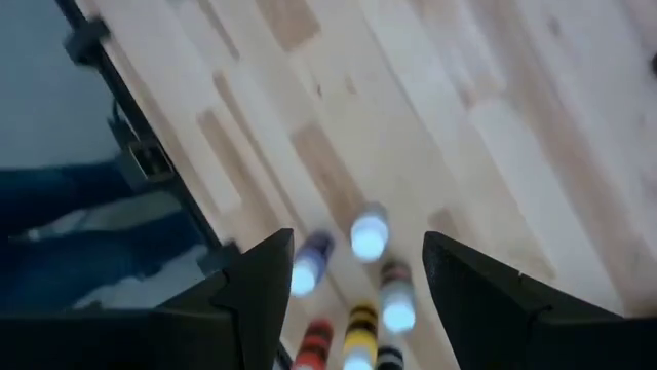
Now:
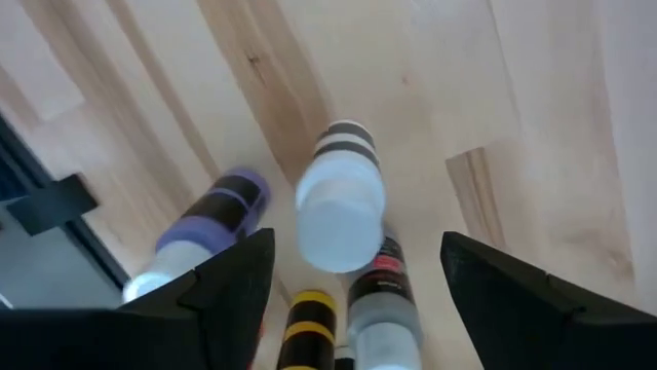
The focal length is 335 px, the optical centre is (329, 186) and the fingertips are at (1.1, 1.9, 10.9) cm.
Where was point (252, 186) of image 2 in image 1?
[325, 240]
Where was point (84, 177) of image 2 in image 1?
[237, 241]
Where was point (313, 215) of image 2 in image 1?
[356, 248]
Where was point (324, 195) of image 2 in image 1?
[360, 237]
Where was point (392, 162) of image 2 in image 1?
[396, 220]
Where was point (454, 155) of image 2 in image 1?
[431, 212]
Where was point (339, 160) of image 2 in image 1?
[367, 219]
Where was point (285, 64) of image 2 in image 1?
[339, 176]
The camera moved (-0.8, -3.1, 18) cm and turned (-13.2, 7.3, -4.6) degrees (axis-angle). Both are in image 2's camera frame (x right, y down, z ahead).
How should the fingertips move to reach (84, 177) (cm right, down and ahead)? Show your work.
In image 1: (237, 241)
Lens distortion: small
Corrected for the turn = (237, 241) rotated by (13.2, -7.3, 4.6) degrees = (189, 154)
Parallax in x = 189 - 84 = 105 px
Pixels from centre = 189 - 329 = -140 px
Depth = (focal length * move right - pixels from centre * move ahead) / parallax = (335 * (-0.8) - (-140) * 18) / 105 = (-268 - (-2520)) / 105 = 2252 / 105 = 21.4 cm
Right of the camera ~ -15.8 cm
Down from the camera ~ -0.6 cm
From the fingertips = (right, down, depth) - fingertips = (-15.8, -0.6, 21.4) - (1.1, 1.9, 10.9) = (-16.9, -2.5, 10.5) cm
If I closed now, would that point be between the fingertips? no
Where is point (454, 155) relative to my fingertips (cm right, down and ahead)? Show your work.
In image 1: (431, 212)
Lens distortion: small
Corrected for the turn = (431, 212) rotated by (13.2, -7.3, 4.6) degrees = (387, 141)
Parallax in x = 387 - 454 = -67 px
Pixels from centre = 387 - 329 = 58 px
Depth = (focal length * move right - pixels from centre * move ahead) / parallax = (335 * (-0.8) - 58 * 18) / (-67) = (-268 - 1044) / (-67) = -1312 / (-67) = 19.6 cm
Right of the camera = (x - centre x) * depth / focal length = (454 - 329) * 19.6 / 335 = 7.3 cm
Down from the camera = (y - centre y) * depth / focal length = (155 - 186) * 19.6 / 335 = -1.8 cm
From the fingertips = (right, down, depth) - fingertips = (7.3, -1.8, 19.6) - (1.1, 1.9, 10.9) = (6.2, -3.7, 8.7) cm
If I closed now, would that point be between the fingertips? no
